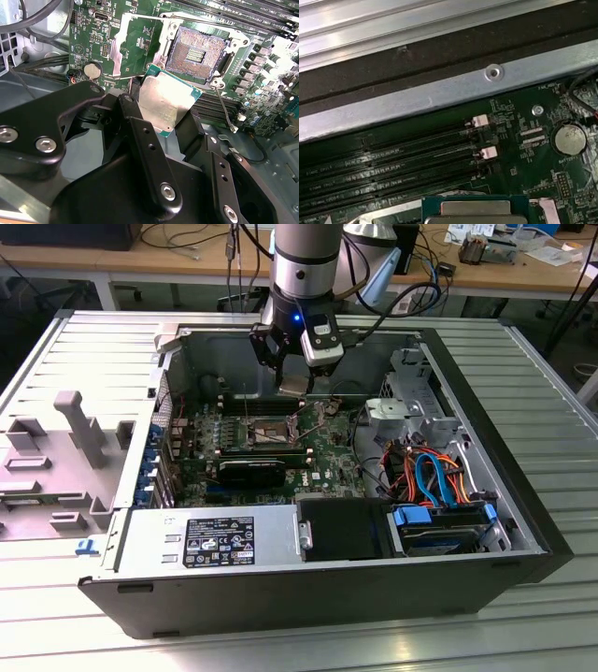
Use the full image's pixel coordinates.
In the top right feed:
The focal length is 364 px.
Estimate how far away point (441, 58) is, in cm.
11.7
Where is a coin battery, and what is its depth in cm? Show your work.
Pixel: (569, 139)
Edge pixels: (552, 140), (586, 140)
Span in pixels = 586 - 552 = 34 px
Actual span: about 2.2 cm
Depth = focal length * actual span / span in pixels = 364 * 2.2 / 34 = 23.6 cm
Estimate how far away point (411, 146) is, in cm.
24.2
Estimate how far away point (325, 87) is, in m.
0.159
